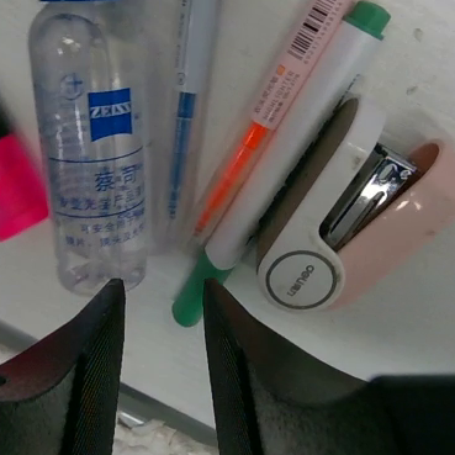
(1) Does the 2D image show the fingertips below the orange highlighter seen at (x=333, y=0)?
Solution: Yes.
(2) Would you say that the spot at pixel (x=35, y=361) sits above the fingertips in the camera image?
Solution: No.
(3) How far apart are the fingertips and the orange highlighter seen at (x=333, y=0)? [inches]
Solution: Something like 3.7 inches.
